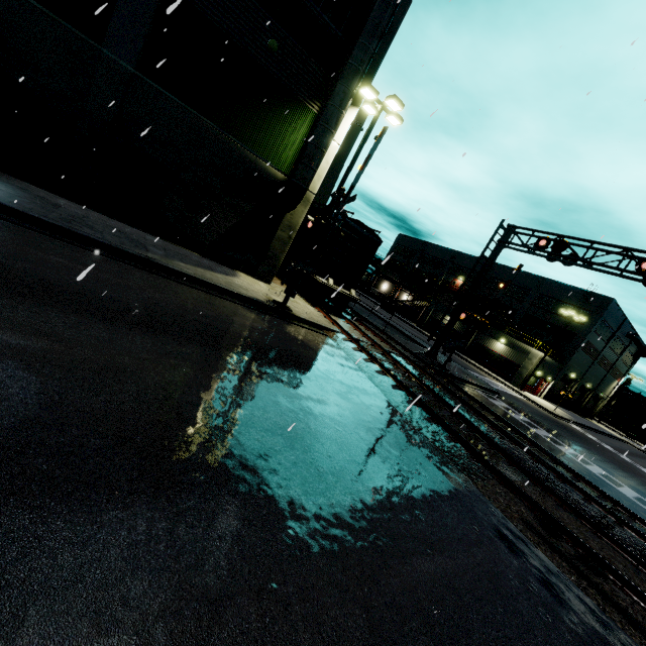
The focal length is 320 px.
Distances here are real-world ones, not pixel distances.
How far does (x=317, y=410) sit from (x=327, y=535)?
9.90 feet

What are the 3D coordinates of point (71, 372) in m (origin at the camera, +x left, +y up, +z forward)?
(3.26, -0.65, 4.19)

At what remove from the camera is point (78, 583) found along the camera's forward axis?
231cm

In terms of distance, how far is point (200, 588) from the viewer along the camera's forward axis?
267 cm

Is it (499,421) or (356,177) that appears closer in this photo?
(356,177)

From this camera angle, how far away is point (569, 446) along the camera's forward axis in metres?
19.3

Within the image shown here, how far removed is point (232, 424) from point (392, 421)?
4806 millimetres

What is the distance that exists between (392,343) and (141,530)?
1751 centimetres

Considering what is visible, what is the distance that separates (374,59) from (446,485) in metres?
16.9

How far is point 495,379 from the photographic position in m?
36.2

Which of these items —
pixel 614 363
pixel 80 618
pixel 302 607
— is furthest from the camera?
pixel 614 363

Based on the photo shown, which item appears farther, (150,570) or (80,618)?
(150,570)

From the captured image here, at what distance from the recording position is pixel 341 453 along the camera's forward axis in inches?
224

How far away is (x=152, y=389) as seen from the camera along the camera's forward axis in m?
4.72

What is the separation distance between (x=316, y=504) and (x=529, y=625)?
315cm

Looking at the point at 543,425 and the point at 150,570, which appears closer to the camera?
the point at 150,570

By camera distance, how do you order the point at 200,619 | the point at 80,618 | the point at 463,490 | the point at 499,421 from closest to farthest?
the point at 80,618 → the point at 200,619 → the point at 463,490 → the point at 499,421

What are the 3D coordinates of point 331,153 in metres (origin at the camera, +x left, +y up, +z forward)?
(-0.40, 7.95, 15.20)

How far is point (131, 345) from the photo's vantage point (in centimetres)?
549

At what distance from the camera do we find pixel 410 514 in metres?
5.08

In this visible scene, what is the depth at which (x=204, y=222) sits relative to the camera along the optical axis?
1411 centimetres

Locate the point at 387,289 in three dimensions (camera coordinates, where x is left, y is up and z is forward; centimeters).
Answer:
(-1380, 728, 6956)

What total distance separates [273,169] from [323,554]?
14.6 meters
